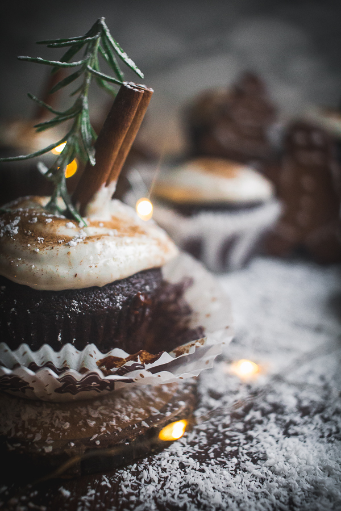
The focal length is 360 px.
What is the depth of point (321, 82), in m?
0.21
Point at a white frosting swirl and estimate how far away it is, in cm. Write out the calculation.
Pixel: (213, 183)
Edges: (157, 182), (271, 184)
Size in the image = √((271 − 157)² + (184 − 182)²) = 114 px
Real size ≈ 5.5 cm
Distance from the camera = focal length × real size ÷ size in the image = 360 × 5.5 ÷ 114 = 17.4 cm
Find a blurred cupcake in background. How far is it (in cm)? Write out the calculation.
Pixel: (212, 209)
Edges: (131, 179), (268, 229)
Size in the image = √((268 − 131)² + (229 − 179)²) = 146 px
Real size ≈ 7.0 cm
Distance from the camera = focal length × real size ÷ size in the image = 360 × 7.0 ÷ 146 = 17.3 cm
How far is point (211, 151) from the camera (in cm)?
20.0
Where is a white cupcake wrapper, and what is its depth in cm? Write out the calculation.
Pixel: (221, 231)
Edges: (128, 202), (267, 231)
Size in the image = √((267 − 128)² + (231 − 202)²) = 142 px
Real size ≈ 6.8 cm
Distance from the camera = focal length × real size ÷ size in the image = 360 × 6.8 ÷ 142 = 17.2 cm
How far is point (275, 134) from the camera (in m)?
0.20
